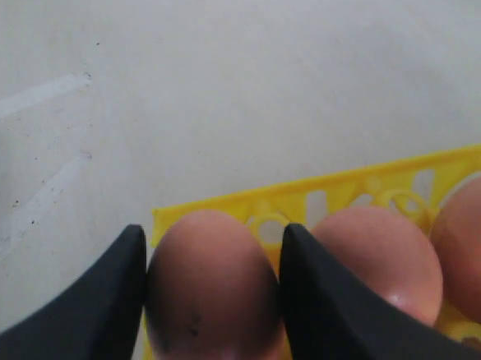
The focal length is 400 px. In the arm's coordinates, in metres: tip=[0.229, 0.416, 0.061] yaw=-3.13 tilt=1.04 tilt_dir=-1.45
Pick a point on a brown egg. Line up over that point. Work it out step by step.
Brown egg: pixel (210, 281)
Where the gripper would land: (214, 253)
Offset right in the picture ≈ 0.002 m
Offset up in the picture ≈ -0.016 m
Picture right, in the arm's axes = (cos(yaw), sin(yaw)) = (cos(-3.13), sin(-3.13)) = (-1.000, -0.012)
Picture up, in the arm's axes = (-sin(yaw), cos(yaw)) = (0.012, -1.000)
Move = offset right * picture right + offset up * picture up = 0.002 * (-1.000, -0.012) + (-0.016) * (0.012, -1.000) = (-0.002, 0.016) m
Goal = tip + move = (0.229, 0.416) + (-0.002, 0.016) = (0.227, 0.432) m
Distance to move = sqrt((-0.002)^2 + 0.016^2) = 0.016 m
Already lined up (within 0.02 m)? 0.016 < 0.02, so yes
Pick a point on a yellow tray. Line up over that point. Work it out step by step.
Yellow tray: pixel (226, 204)
Where the gripper would land: (214, 253)
Offset right in the picture ≈ -0.004 m
Offset up in the picture ≈ 0.055 m
Picture right, in the arm's axes = (cos(yaw), sin(yaw)) = (cos(-3.13), sin(-3.13)) = (-1.000, -0.012)
Picture up, in the arm's axes = (-sin(yaw), cos(yaw)) = (0.012, -1.000)
Move = offset right * picture right + offset up * picture up = -0.004 * (-1.000, -0.012) + 0.055 * (0.012, -1.000) = (0.005, -0.055) m
Goal = tip + move = (0.229, 0.416) + (0.005, -0.055) = (0.234, 0.361) m
Distance to move = sqrt(0.005^2 + (-0.055)^2) = 0.055 m
Already lined up (within 0.02 m)? 0.055 >= 0.02, so no
